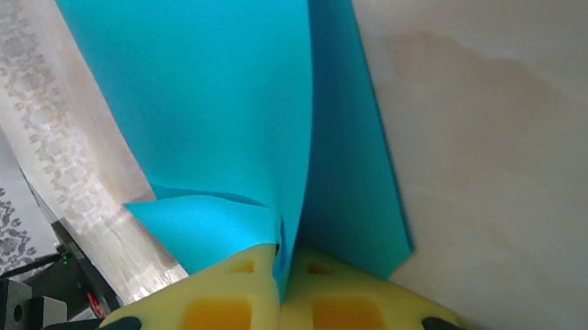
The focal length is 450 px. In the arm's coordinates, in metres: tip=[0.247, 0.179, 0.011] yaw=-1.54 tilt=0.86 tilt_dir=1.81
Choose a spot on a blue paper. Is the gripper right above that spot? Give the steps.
Blue paper: pixel (181, 27)
Going straight down, the gripper lands at: (296, 259)
Error right in the image ≈ -0.033 m
Error up in the image ≈ 0.043 m
Image right, in the arm's axes = (cos(yaw), sin(yaw)) = (cos(-1.54), sin(-1.54)) = (0.031, -1.000)
Image up, in the arm's axes = (-sin(yaw), cos(yaw)) = (1.000, 0.031)
Move = error right · image right + error up · image up = -0.033 · (0.031, -1.000) + 0.043 · (1.000, 0.031) = (0.042, 0.034) m
Goal = tip + move = (0.247, 0.179) + (0.042, 0.034) = (0.289, 0.213) m
Length of the move = √(0.042² + 0.034²) = 0.054 m
Lined up (within 0.02 m)? 0.054 ≥ 0.02, so no
